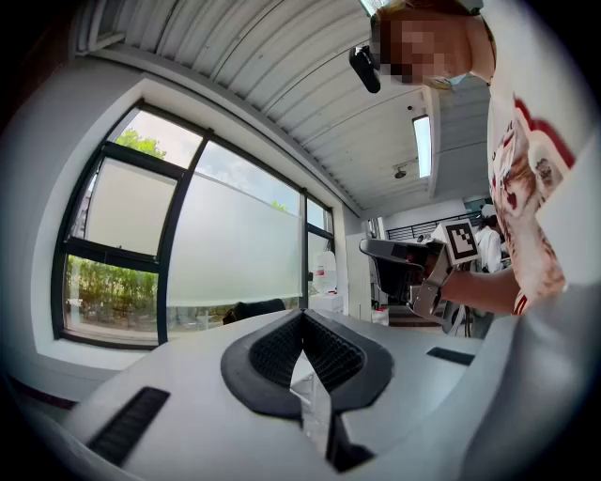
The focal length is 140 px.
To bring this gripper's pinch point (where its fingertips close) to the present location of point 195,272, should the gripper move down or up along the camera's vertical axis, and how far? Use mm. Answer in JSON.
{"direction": "down", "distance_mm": 246}

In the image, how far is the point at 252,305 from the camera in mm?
940

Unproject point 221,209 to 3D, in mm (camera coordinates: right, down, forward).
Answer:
(-830, -305, 1356)

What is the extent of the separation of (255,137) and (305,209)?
4.269 ft

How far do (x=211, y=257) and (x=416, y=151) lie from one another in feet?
10.596

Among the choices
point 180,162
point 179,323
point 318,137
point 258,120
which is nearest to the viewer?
point 179,323

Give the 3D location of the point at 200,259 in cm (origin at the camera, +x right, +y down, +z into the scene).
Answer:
(-90.5, 18.7, 112.4)

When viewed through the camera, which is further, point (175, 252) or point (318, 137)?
point (318, 137)

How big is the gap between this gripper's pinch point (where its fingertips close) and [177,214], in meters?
1.356

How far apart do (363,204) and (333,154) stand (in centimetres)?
188.2

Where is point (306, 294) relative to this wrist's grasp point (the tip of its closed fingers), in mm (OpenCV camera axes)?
(78, 750, 1866)

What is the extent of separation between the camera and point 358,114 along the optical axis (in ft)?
4.467

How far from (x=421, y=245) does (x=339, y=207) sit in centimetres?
296.9

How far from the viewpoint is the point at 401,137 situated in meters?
1.561

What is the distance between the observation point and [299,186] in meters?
2.398

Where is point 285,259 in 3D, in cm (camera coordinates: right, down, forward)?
(-21.3, 28.0, 190.5)

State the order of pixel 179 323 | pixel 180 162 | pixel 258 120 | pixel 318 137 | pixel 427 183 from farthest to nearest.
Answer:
pixel 427 183 → pixel 318 137 → pixel 258 120 → pixel 180 162 → pixel 179 323

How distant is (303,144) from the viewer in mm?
1891

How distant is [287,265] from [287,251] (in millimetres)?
197

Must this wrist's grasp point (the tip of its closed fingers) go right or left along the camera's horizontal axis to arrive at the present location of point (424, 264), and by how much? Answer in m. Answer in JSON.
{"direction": "right", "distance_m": 0.177}

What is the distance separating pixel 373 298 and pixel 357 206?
7.536ft

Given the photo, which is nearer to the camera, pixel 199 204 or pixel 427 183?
pixel 199 204

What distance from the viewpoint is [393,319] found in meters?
2.315

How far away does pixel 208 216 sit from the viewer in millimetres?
1248

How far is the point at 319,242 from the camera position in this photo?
261.0 centimetres

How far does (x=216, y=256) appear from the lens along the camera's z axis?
1.246m
